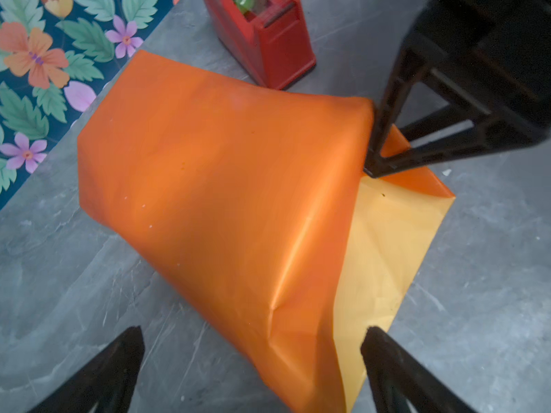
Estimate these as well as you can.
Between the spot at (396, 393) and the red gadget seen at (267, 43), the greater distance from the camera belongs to the red gadget seen at (267, 43).
